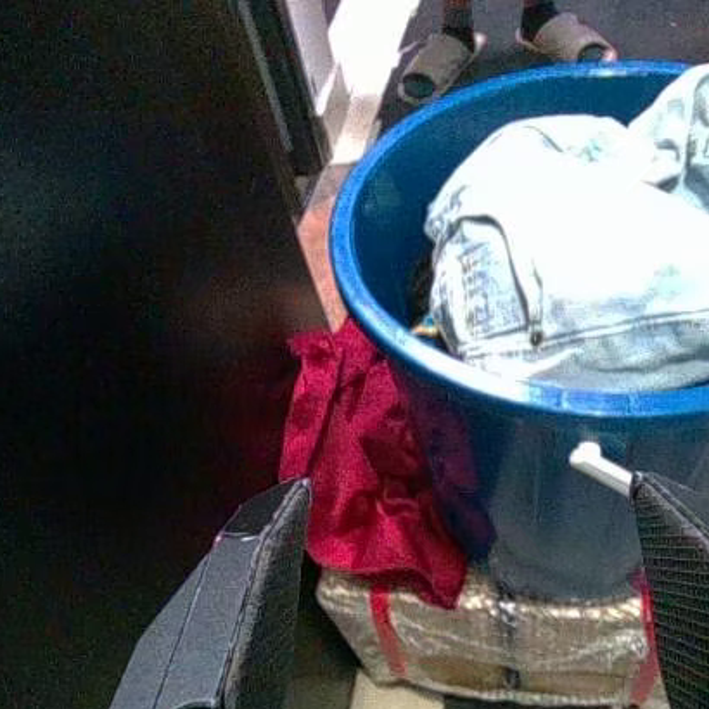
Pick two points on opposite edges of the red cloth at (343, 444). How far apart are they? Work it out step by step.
Real size ≈ 21.4 cm
Endpoints: (300, 336), (398, 582)
Apparent size = √((398 - 300)² + (582 - 336)²) = 265 px
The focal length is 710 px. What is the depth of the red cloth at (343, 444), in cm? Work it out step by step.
Distance = focal length × real size / apparent size = 710 × 21.4 / 265 = 57.3 cm
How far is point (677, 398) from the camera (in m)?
0.29
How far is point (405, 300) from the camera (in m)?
0.51
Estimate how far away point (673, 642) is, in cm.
9.8
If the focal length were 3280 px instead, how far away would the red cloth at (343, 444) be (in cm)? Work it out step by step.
Distance = focal length × real size / apparent size = 3280 × 21.4 / 265 = 264.9 cm
